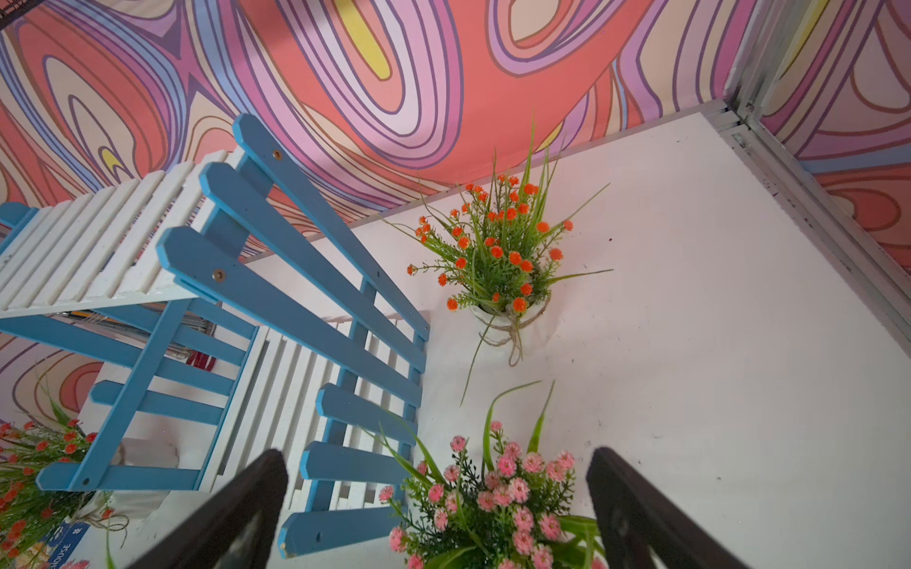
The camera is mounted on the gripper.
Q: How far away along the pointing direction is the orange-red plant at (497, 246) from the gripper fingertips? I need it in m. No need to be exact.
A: Roughly 0.17 meters ahead of the tips.
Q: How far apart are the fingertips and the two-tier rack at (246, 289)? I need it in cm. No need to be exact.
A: That's about 14 centimeters.
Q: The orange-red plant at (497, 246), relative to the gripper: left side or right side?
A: Right, judging by the image.
